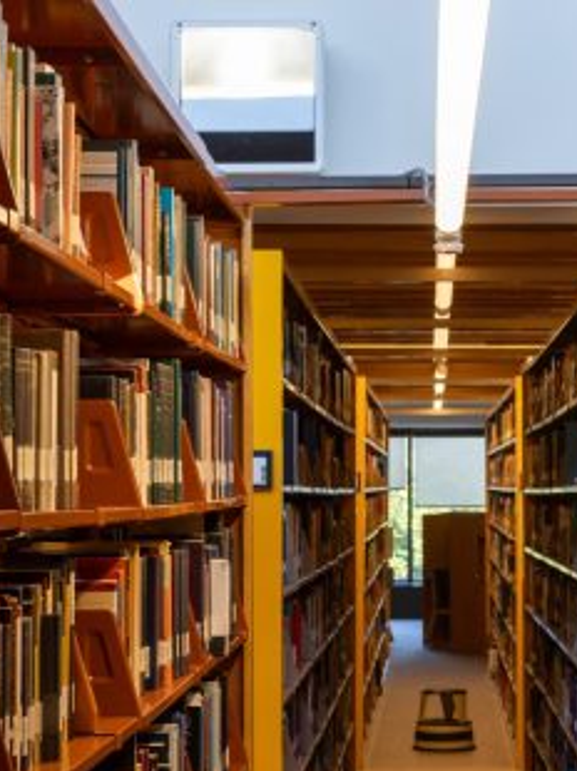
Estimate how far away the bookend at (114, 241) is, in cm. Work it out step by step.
Opposite edges: (100, 190), (135, 306)
True span ~ 22.7 cm
Apparent span = sqrt((135 - 100)**2 + (306 - 190)**2) = 121 px
Focal length ~ 1450 px
Distance from the camera = focal length * true span / apparent span = 1450 * 22.7 / 121 = 272.0 cm
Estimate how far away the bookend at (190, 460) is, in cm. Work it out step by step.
Opposite edges: (183, 423), (207, 502)
True span ~ 19.6 cm
Apparent span = sqrt((207 - 183)**2 + (502 - 423)**2) = 83 px
Distance from the camera = focal length * true span / apparent span = 1450 * 19.6 / 83 = 342.4 cm
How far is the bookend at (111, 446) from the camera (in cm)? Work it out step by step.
Opposite edges: (108, 399), (110, 507)
True span ~ 20.2 cm
Apparent span = sqrt((110 - 108)**2 + (507 - 399)**2) = 108 px
Distance from the camera = focal length * true span / apparent span = 1450 * 20.2 / 108 = 271.2 cm
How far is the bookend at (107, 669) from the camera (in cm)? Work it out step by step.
Opposite edges: (80, 609), (108, 728)
True span ~ 23.0 cm
Apparent span = sqrt((108 - 80)**2 + (728 - 609)**2) = 122 px
Distance from the camera = focal length * true span / apparent span = 1450 * 23.0 / 122 = 273.4 cm
